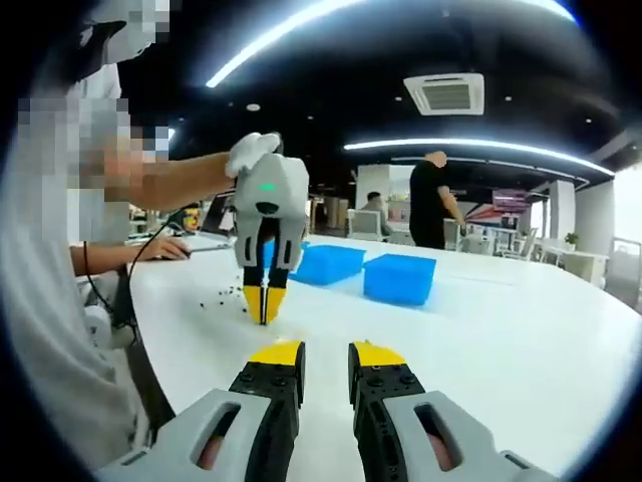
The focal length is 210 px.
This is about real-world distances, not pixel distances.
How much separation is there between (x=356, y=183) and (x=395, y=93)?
2.377 m

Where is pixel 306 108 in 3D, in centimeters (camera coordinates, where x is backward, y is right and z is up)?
(-283.0, -31.6, 210.0)

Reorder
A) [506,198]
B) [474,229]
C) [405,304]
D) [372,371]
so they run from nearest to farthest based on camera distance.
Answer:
[372,371], [405,304], [506,198], [474,229]

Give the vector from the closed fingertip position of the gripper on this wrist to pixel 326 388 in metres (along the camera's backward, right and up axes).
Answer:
(-0.009, -0.011, -0.057)

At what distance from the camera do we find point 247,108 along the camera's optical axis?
2.767 metres

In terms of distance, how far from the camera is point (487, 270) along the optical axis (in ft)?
1.771

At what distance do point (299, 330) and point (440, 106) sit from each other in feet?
9.717

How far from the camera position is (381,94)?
2247mm

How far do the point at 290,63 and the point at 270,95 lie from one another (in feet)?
2.574

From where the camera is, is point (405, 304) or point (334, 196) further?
point (334, 196)

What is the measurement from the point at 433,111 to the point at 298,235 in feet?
9.800

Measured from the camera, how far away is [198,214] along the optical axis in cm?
112.5

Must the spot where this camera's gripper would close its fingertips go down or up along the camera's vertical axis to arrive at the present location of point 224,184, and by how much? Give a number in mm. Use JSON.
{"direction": "up", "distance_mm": 143}

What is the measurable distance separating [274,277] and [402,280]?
0.195 meters

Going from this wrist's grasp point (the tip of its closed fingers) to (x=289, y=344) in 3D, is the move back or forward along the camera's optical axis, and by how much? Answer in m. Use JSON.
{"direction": "back", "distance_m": 0.029}

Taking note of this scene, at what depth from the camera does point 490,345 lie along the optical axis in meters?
0.167

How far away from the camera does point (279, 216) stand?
218 mm

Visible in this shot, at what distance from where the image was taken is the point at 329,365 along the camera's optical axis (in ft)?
0.547

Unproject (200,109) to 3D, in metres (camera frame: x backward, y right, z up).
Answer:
(-2.569, -2.133, 2.246)

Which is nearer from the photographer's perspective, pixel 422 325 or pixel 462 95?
pixel 422 325

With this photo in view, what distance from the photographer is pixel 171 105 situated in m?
2.214

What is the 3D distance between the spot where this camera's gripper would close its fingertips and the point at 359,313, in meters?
0.160

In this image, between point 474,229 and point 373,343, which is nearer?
point 373,343

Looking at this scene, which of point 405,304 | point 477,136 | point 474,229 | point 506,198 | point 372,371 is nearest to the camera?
point 372,371

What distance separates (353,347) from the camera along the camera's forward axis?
4.06 inches

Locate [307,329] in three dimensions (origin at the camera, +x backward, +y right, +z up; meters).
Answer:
(-0.230, -0.022, -0.100)

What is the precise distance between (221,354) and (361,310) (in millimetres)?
197
